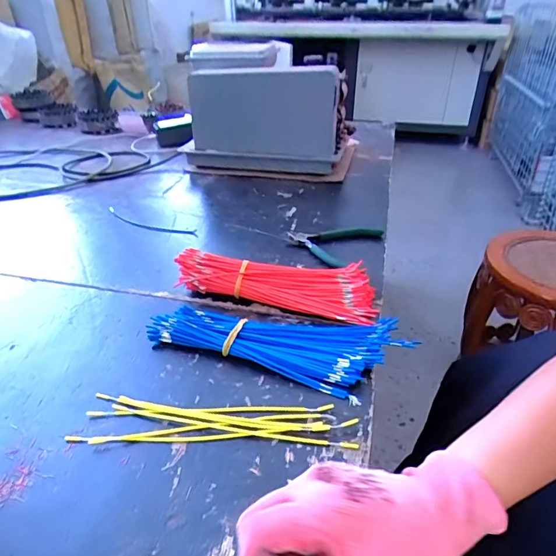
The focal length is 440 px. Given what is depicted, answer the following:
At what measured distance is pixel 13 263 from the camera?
63.3 cm

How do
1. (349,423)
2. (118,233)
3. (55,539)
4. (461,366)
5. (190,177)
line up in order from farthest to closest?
(190,177) > (118,233) > (461,366) > (349,423) > (55,539)

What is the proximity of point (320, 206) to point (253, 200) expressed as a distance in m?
0.12

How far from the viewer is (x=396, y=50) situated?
2.24 metres

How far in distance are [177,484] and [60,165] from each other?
86.8 cm

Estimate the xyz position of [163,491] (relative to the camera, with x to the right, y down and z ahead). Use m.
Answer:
(-0.092, 0.171, 0.351)

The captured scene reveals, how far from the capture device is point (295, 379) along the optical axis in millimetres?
439

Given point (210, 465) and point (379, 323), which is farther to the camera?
point (379, 323)

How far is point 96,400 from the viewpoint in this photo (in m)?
0.43

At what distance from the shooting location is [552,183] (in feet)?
4.67

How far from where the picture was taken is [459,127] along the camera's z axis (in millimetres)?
2375

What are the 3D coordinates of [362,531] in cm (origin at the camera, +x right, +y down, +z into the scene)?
(4.3, 12.8, 22.0)

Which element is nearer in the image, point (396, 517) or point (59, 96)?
point (396, 517)

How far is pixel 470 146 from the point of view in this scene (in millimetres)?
2373

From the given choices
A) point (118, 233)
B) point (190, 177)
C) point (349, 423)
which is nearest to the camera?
point (349, 423)

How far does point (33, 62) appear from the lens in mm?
1554

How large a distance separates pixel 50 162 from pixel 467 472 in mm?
1053

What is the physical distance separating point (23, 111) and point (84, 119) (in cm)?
29.1

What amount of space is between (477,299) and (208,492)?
2.740 ft

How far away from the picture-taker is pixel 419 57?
2.13 metres

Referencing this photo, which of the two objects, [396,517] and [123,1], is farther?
[123,1]

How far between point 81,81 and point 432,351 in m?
1.87

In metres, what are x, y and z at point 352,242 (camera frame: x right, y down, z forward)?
(0.114, -0.055, 0.668)
